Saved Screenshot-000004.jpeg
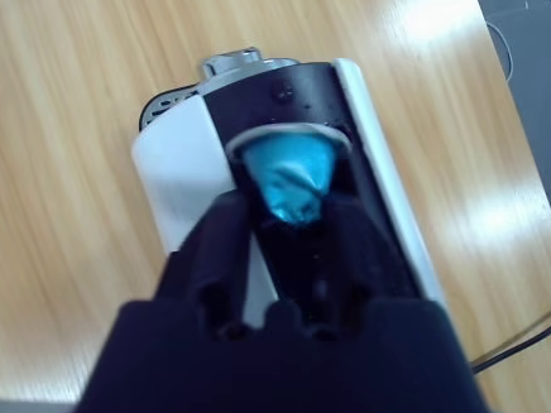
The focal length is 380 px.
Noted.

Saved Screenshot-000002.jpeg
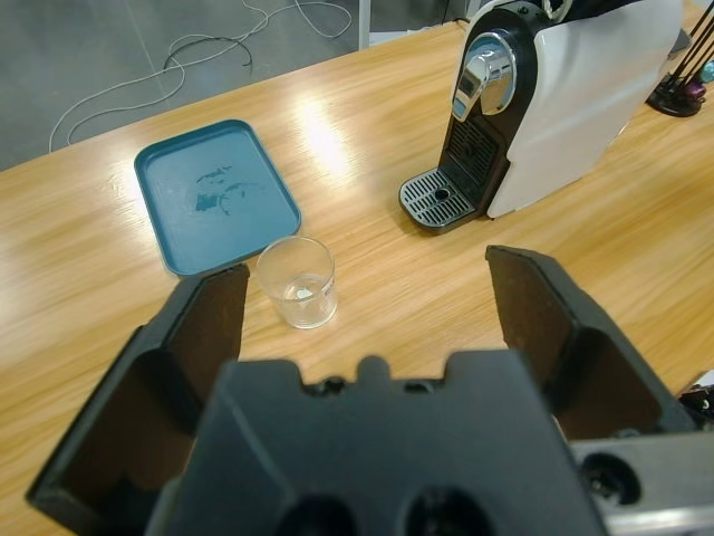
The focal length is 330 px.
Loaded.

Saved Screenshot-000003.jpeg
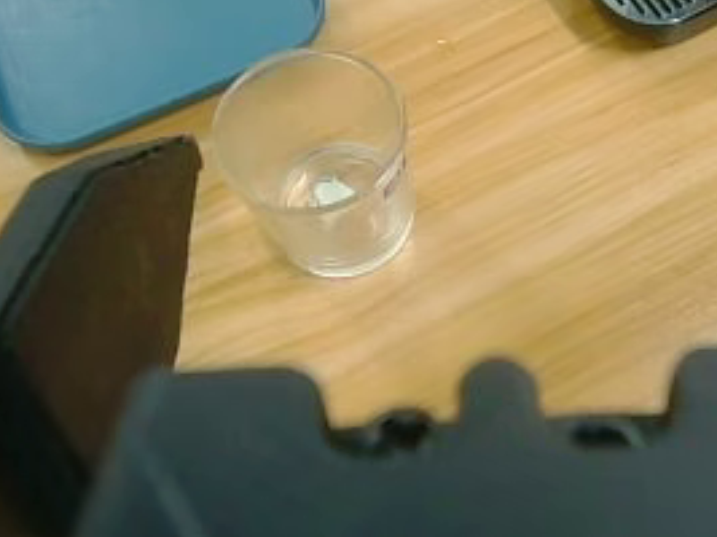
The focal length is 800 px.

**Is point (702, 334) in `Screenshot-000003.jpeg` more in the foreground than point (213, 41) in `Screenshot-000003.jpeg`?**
yes

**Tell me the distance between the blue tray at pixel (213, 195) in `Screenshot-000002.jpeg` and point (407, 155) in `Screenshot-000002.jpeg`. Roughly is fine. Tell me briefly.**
Roughly 28 cm in a straight line.

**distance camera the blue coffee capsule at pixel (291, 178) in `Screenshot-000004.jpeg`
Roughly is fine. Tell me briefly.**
Somewhere near 11 cm.

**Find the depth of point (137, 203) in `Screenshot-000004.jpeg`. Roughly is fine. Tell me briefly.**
Depth: 31 cm.

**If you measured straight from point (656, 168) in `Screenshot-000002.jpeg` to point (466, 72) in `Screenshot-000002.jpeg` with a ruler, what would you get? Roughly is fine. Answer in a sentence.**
I'd say 39 cm.

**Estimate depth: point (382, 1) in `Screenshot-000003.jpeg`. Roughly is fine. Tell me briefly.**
42 cm.

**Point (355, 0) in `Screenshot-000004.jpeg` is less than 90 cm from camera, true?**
yes

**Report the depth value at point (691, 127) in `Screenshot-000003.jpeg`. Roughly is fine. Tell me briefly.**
Depth: 37 cm.

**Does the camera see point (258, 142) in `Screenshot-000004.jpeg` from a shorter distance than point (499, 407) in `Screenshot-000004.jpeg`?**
yes

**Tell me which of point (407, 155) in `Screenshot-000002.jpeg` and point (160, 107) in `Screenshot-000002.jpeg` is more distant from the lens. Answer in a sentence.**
Point (160, 107) in `Screenshot-000002.jpeg` is the farther one.

